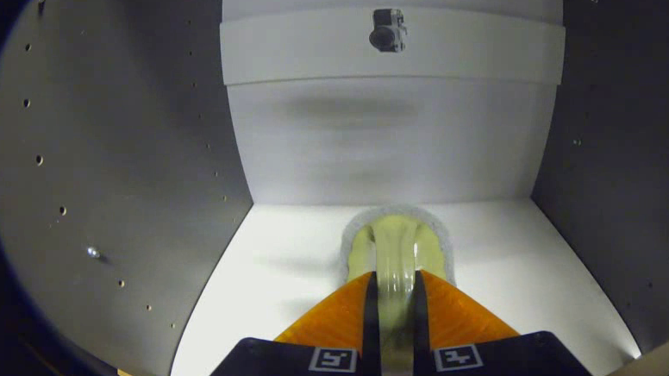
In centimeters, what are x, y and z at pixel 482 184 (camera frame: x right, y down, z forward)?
(16.3, -0.2, 28.4)

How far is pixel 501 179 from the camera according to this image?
0.278 meters

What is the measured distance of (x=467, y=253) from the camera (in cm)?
23.0

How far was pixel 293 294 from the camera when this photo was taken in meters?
0.213

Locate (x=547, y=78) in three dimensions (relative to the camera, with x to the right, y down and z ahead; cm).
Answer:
(20.8, -12.3, 20.1)

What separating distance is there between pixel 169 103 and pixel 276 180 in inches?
6.32

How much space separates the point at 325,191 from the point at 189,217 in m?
0.152

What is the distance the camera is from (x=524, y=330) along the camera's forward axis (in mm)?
147

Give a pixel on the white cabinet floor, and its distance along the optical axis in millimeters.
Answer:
(528, 285), 182 millimeters

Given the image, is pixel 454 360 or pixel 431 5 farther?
pixel 431 5

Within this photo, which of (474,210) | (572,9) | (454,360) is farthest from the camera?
(474,210)

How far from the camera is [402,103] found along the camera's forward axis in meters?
0.249

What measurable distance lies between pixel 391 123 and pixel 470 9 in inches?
5.93

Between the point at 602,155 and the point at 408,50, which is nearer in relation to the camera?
the point at 602,155

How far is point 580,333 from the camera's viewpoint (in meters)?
0.123

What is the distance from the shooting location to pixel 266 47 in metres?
0.236

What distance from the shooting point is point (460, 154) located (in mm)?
269

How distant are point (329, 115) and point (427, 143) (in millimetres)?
103
